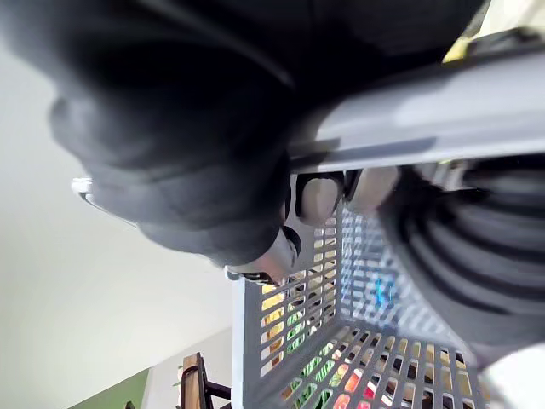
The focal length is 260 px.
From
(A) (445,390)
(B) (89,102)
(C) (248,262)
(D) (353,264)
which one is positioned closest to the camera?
(B) (89,102)

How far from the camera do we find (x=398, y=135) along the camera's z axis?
0.060 m

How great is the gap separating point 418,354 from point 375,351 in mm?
42

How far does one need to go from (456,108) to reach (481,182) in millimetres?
66

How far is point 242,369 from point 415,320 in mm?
206

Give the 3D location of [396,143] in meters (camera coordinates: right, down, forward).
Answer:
(0.031, -0.017, 0.061)

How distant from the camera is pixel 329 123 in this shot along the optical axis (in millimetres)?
63

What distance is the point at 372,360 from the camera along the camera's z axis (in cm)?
27.6

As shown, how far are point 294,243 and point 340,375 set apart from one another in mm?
226

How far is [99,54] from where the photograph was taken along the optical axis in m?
0.037

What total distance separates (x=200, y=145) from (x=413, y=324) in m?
0.342

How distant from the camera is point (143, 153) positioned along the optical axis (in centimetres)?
4.6

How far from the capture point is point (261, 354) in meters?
0.259

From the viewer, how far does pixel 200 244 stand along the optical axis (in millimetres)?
71

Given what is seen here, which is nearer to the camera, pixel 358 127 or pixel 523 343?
pixel 358 127

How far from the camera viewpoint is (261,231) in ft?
0.247

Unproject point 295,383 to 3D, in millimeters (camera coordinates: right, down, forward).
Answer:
(31, 174, 265)

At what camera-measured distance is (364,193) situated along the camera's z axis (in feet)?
0.326

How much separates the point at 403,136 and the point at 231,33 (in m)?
0.043

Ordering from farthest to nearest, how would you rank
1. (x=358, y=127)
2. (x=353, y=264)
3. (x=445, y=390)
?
(x=353, y=264), (x=445, y=390), (x=358, y=127)

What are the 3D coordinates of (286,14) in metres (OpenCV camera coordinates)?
(0.003, -0.033, 0.043)

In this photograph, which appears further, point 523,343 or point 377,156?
point 523,343
